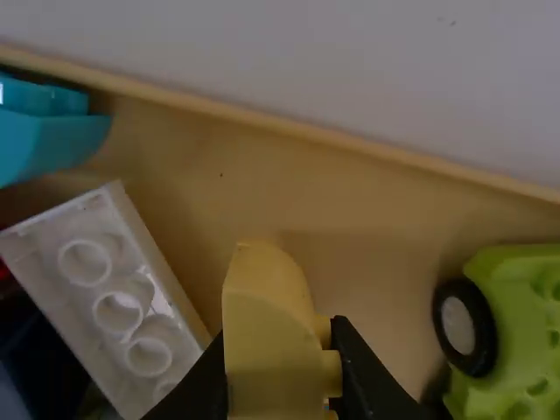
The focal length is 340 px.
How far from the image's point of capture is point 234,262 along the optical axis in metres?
0.082

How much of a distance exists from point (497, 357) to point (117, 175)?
0.118 meters

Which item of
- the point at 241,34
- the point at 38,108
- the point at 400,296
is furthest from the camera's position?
the point at 400,296

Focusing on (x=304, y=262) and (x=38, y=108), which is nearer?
(x=38, y=108)

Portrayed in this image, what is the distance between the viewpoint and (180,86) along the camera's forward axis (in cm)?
9.1

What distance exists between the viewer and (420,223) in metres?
0.109

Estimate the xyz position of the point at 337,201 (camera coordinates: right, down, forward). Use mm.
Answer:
(15, -4, 104)

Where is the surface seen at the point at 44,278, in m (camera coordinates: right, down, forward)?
(-0.062, 0.017, 0.086)

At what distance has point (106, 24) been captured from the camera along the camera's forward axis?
8.6 centimetres

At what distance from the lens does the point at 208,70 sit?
9.1cm

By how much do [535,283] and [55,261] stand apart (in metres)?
0.130

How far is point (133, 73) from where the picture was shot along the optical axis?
0.089 metres

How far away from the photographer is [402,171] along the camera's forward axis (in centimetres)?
10.4

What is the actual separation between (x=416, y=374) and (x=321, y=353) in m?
0.076

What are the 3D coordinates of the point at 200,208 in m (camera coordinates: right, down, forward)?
(-0.026, -0.001, 0.101)

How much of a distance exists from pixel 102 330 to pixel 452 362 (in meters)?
0.103

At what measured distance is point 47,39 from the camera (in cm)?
8.5

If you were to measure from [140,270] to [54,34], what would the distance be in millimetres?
63

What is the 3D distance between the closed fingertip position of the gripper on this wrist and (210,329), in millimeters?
31

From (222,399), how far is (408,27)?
0.332 ft

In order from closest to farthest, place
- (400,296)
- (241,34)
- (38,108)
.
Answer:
(38,108) → (241,34) → (400,296)

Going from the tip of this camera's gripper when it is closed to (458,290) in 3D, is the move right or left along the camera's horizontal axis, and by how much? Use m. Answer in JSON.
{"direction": "right", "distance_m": 0.051}

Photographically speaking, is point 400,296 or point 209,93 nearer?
point 209,93

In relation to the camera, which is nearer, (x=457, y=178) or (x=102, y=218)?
(x=102, y=218)

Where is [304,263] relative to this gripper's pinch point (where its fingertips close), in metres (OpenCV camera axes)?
(0.005, -0.018, 0.014)

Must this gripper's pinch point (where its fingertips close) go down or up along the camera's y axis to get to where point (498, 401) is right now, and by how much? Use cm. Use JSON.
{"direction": "down", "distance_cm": 2.2}

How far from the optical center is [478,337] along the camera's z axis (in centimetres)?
9.6
